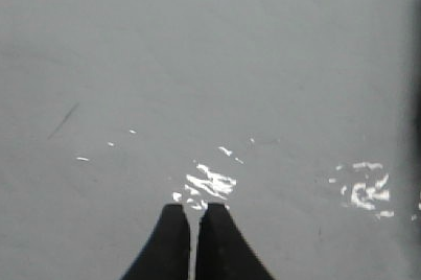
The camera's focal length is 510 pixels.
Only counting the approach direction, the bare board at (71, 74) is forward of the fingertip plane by 10.0 centimetres.
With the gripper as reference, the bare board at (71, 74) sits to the left.
